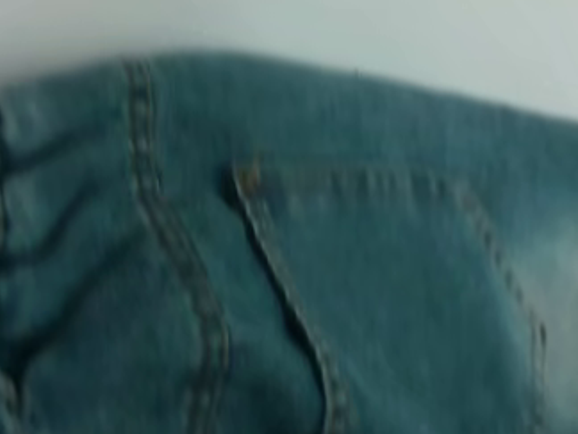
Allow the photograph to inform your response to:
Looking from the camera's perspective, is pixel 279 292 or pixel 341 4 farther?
pixel 341 4

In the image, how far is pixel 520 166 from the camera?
443mm

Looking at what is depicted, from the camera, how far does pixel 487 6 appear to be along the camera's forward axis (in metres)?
0.471

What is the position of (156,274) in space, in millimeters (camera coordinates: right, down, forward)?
(-38, 16, 310)

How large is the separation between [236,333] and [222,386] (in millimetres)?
16

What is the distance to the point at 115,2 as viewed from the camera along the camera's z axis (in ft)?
1.139

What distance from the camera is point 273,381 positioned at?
31.9cm

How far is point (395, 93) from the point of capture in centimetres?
41.0

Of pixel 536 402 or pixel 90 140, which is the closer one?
pixel 90 140

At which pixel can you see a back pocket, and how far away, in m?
[404,338], 0.374 m

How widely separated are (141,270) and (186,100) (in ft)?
0.206

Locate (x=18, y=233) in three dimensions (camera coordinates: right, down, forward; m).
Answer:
(-0.074, 0.004, 0.291)

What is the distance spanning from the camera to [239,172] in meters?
0.350

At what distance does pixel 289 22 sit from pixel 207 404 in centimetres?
15.3

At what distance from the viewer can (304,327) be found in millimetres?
335

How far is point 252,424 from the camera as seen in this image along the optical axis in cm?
31.7

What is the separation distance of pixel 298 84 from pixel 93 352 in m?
0.132
